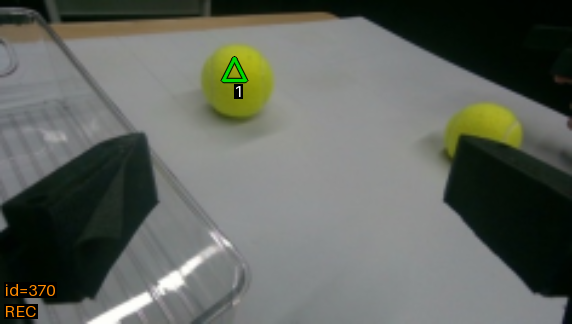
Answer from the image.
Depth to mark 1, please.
364 mm
